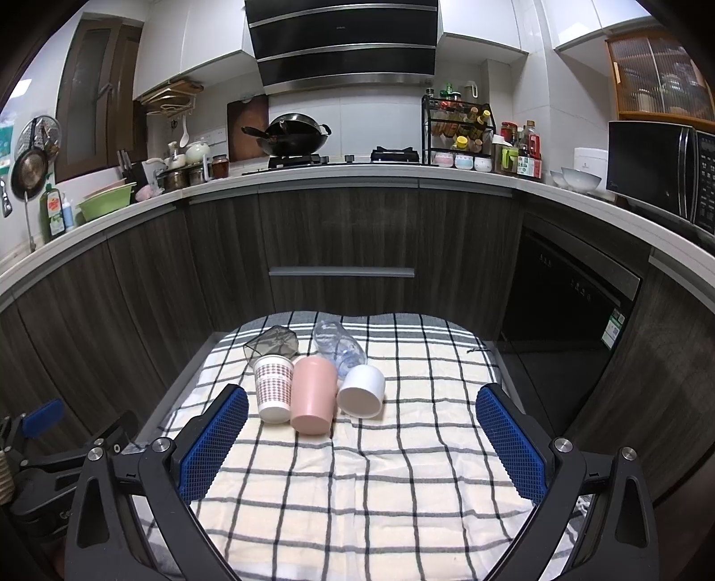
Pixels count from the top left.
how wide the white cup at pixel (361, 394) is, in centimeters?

6.3 cm

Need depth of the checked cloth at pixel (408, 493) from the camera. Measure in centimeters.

29.1 cm

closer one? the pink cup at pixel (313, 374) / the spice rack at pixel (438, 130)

the pink cup

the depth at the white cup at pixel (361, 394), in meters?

0.381 m

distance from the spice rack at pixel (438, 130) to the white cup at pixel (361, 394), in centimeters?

131.1 cm

